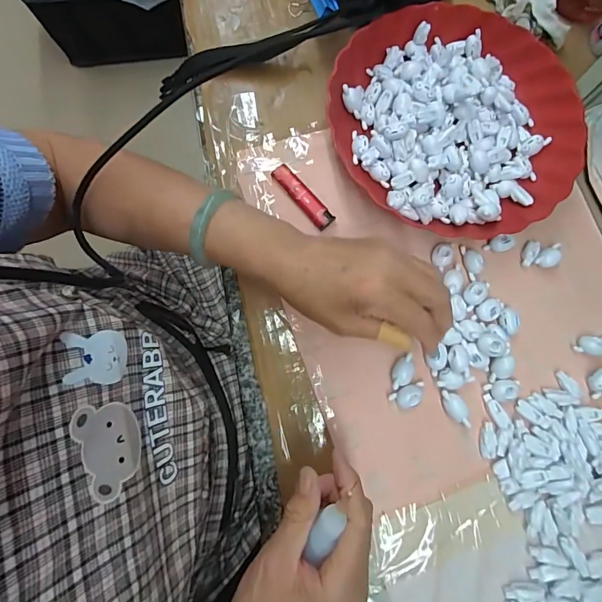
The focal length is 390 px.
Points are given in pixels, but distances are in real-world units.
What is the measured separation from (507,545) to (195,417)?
27.1 centimetres

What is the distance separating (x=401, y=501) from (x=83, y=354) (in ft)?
0.869

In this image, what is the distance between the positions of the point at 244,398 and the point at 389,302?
0.172 metres

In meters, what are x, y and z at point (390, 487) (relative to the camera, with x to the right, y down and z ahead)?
(0.076, 0.149, 0.340)

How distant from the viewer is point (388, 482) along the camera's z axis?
34.1cm

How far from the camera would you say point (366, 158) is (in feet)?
1.177

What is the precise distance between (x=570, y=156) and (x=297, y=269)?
0.299 metres

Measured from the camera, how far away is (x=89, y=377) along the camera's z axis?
24.6cm

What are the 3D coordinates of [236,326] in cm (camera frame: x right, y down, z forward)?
(-5.7, 2.1, 37.1)

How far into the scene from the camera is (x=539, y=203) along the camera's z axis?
1.154 feet

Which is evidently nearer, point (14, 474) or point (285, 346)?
point (14, 474)

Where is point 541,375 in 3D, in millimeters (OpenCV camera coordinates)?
(223, 66, 358)

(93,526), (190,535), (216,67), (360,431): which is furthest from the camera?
(216,67)

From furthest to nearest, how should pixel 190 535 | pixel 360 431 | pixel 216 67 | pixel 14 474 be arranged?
pixel 216 67
pixel 360 431
pixel 190 535
pixel 14 474

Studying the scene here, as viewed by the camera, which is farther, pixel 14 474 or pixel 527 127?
pixel 527 127

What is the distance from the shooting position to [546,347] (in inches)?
14.31

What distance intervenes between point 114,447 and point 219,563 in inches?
9.08

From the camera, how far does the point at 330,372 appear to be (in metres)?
0.355

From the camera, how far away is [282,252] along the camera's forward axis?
0.283 meters

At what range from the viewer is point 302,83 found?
0.399m

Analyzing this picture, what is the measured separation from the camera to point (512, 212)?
360mm

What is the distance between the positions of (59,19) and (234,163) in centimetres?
117.4
